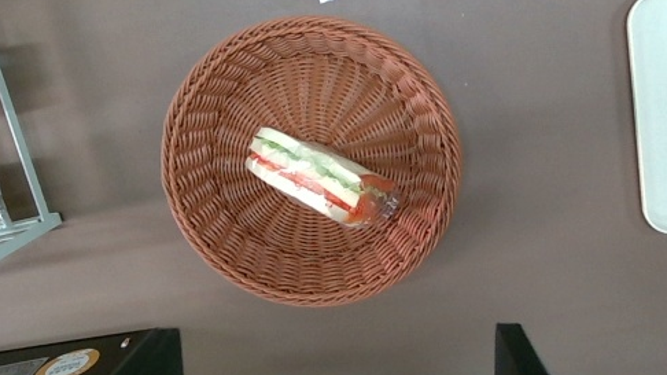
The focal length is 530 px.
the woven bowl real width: 11.7 inches
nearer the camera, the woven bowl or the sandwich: the sandwich
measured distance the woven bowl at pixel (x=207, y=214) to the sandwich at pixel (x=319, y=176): 6.0 inches
